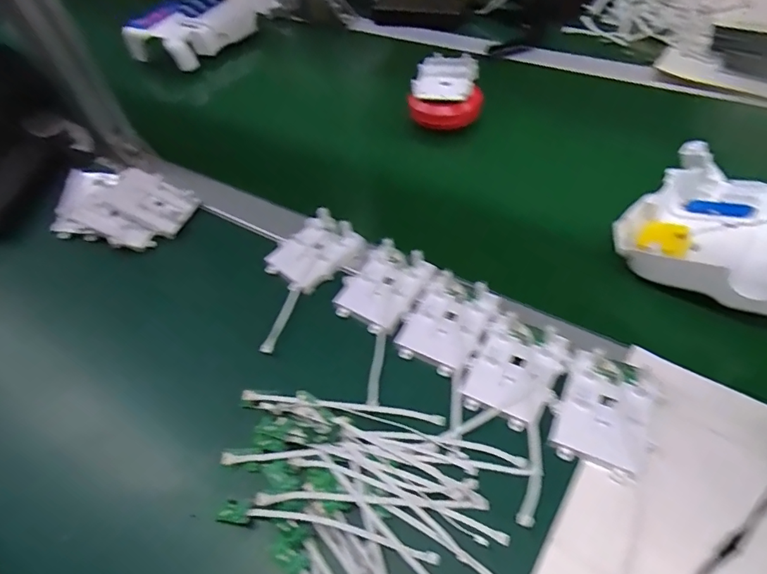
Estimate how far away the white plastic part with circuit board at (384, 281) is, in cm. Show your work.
Opposite edges: (421, 252), (367, 329)
Real span: about 8.8 cm
Span in the image = sqrt((421 - 367)^2 + (329 - 252)^2) = 94 px
Focal length: about 490 px
Depth = focal length * real span / span in the image = 490 * 8.8 / 94 = 45.9 cm
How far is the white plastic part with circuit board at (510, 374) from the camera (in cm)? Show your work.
Opposite edges: (551, 327), (502, 416)
Real span: about 8.1 cm
Span in the image = sqrt((551 - 502)^2 + (416 - 327)^2) = 102 px
Depth = focal length * real span / span in the image = 490 * 8.1 / 102 = 38.9 cm
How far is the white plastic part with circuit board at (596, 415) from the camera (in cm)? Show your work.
Opposite edges: (602, 351), (561, 459)
Real span: about 8.6 cm
Span in the image = sqrt((602 - 561)^2 + (459 - 351)^2) = 116 px
Depth = focal length * real span / span in the image = 490 * 8.6 / 116 = 36.3 cm
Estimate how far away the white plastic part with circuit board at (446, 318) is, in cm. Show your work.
Opposite edges: (478, 282), (427, 362)
Real span: about 8.3 cm
Span in the image = sqrt((478 - 427)^2 + (362 - 282)^2) = 95 px
Depth = focal length * real span / span in the image = 490 * 8.3 / 95 = 42.8 cm
